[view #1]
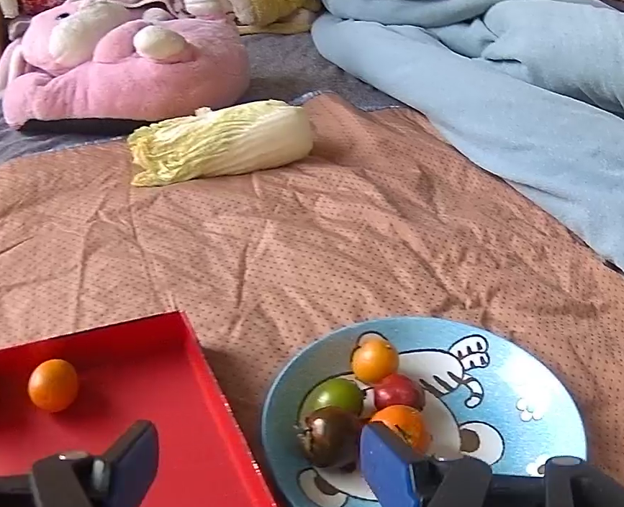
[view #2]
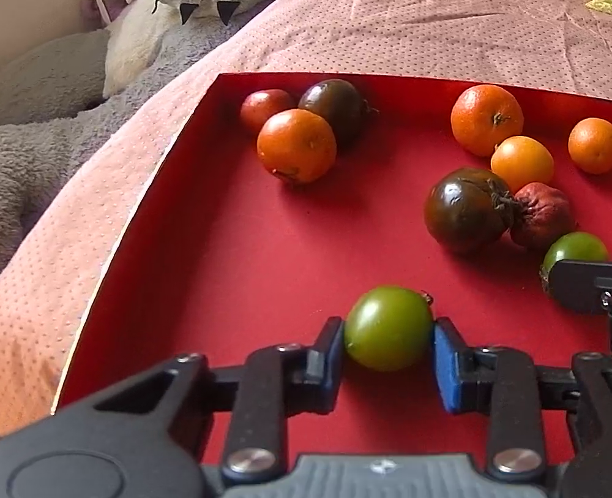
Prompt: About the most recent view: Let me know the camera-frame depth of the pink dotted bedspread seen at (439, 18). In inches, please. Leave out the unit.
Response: 14.1

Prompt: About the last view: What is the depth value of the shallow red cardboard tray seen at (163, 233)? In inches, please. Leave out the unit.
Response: 8.2

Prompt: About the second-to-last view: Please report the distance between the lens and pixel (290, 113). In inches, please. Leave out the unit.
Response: 23.1

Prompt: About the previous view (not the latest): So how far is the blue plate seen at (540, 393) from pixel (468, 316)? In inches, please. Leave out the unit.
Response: 3.8

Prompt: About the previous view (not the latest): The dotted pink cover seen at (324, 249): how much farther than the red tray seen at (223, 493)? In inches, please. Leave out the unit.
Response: 7.9

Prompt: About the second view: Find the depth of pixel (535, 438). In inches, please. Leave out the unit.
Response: 2.4

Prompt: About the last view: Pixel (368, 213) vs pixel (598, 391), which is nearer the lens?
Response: pixel (598, 391)

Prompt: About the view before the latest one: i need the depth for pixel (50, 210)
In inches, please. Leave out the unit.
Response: 20.7

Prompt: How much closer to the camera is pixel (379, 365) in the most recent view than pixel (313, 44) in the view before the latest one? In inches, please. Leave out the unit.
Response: 40.1

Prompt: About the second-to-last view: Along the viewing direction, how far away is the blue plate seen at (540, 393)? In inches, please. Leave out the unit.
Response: 13.2

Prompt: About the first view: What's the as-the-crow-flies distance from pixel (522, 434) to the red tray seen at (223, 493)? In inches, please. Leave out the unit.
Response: 7.7

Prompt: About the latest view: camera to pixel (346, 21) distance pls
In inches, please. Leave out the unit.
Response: 14.0

